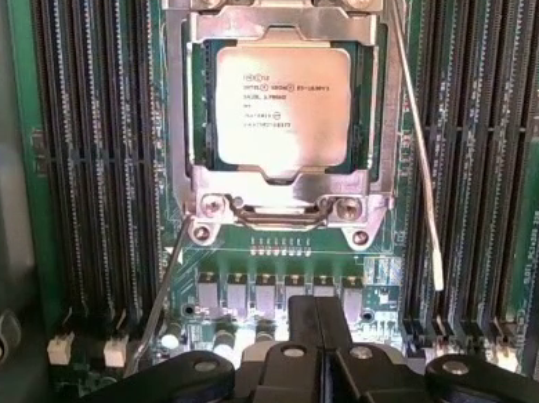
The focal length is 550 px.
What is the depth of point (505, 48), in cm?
16.9
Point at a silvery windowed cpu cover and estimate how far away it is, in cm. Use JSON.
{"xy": [284, 0], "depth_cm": 16.6}
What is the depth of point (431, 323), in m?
0.19
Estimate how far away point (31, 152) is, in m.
0.19
